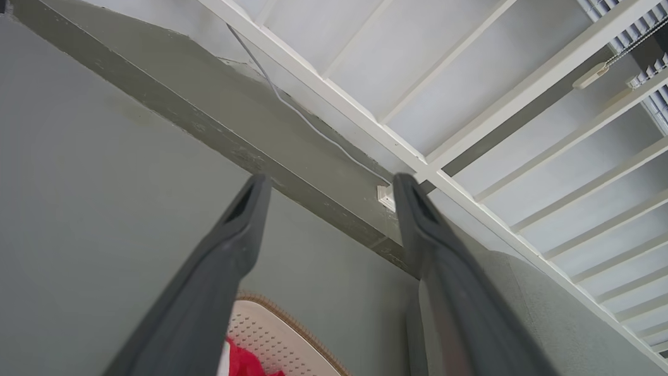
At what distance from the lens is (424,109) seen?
3.332ft

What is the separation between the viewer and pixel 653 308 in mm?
1190

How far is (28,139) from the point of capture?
1.482 ft

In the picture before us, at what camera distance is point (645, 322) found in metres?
1.25

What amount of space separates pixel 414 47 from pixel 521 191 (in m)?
0.65

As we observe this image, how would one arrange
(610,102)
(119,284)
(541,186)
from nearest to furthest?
1. (119,284)
2. (610,102)
3. (541,186)

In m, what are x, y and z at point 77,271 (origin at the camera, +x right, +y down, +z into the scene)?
(-0.357, 0.117, 0.411)

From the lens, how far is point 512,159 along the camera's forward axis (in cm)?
104.9

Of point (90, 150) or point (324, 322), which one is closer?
point (90, 150)

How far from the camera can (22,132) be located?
45.0 centimetres

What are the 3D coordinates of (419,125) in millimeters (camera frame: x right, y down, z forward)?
(290, -215, 1054)

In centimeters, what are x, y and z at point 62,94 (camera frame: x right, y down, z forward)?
(-51.1, -17.5, 53.1)

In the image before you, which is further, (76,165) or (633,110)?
(633,110)

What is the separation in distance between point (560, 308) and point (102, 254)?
0.79 meters

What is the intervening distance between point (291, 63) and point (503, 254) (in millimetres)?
627

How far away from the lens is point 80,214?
45.1 centimetres

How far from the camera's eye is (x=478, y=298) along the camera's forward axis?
0.209 feet

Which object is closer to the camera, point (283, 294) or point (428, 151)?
point (283, 294)

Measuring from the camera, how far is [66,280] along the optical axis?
0.40 meters

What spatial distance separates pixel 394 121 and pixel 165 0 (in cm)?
74.4

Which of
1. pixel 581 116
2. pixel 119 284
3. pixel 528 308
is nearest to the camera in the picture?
pixel 119 284

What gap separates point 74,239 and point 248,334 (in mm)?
290

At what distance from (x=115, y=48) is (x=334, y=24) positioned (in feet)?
1.83
